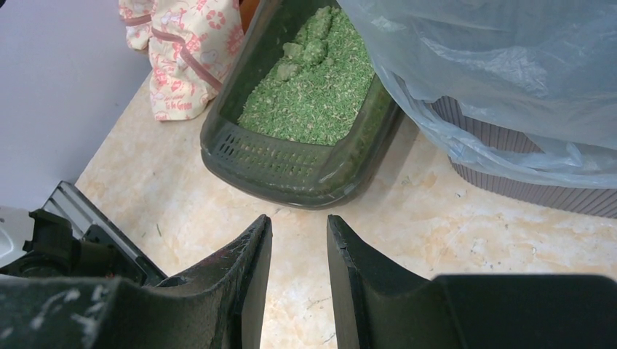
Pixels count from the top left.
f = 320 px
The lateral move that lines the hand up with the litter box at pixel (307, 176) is 0.3 cm right.
